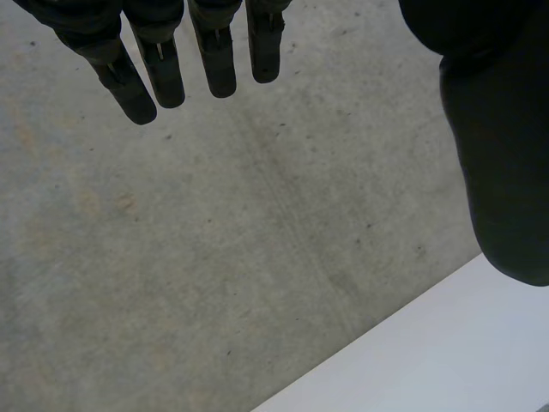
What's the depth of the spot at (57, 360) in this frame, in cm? 50.6 cm.
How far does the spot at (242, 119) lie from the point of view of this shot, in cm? 64.2 cm.
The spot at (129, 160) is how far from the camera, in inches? 22.9 in.
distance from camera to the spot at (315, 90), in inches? 27.1 in.
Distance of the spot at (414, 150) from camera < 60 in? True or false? True.
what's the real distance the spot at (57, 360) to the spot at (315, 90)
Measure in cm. 65.2 cm.
